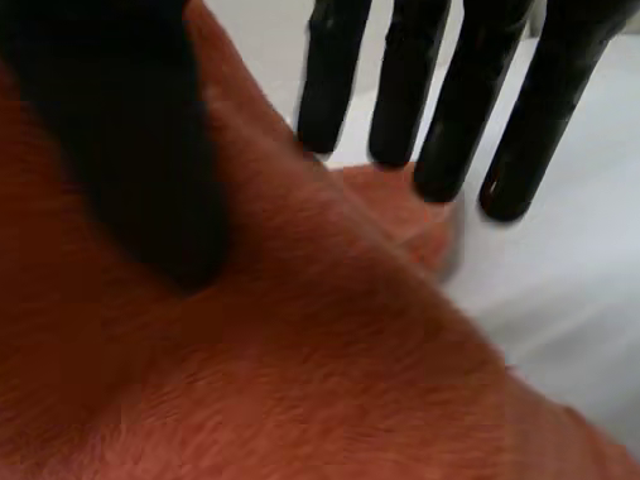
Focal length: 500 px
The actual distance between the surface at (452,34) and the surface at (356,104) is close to 21.1 cm.
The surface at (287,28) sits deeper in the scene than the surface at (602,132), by 28.5 cm.
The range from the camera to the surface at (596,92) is 48.3 cm.
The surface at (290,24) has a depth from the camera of 68.5 cm.
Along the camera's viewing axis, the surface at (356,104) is 70.3 cm out.
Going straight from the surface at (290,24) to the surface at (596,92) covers 40.4 cm.
